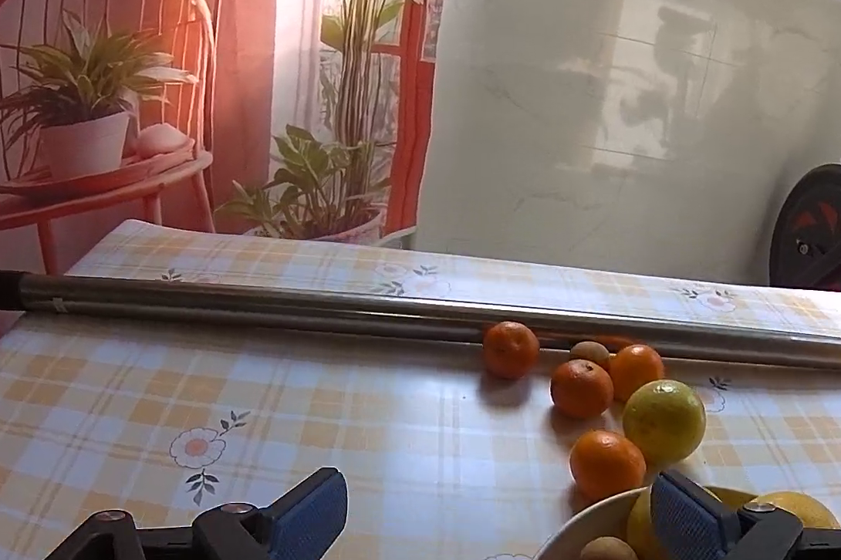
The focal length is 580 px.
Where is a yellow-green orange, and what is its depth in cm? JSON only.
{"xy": [663, 422], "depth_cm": 29.8}
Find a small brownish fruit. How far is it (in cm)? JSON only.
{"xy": [590, 352], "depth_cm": 36.8}
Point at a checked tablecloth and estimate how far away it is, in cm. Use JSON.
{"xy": [122, 406], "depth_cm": 28.4}
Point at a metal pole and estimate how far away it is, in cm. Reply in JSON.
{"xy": [353, 310], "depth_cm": 36.9}
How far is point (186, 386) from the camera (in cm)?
31.0
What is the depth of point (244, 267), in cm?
44.2
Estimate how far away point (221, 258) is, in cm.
44.8
